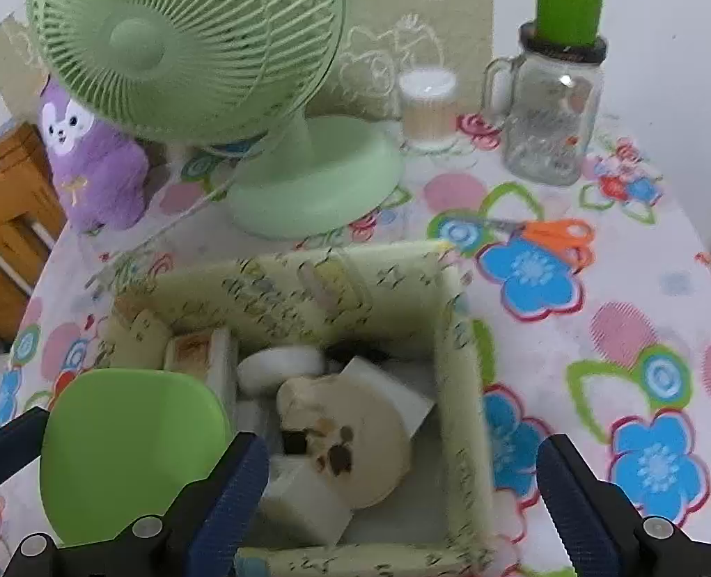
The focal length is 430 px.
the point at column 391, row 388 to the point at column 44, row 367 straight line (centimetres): 35.1
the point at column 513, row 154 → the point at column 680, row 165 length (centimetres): 36.2
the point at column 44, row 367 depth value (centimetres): 34.0
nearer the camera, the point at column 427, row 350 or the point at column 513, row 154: point at column 427, row 350
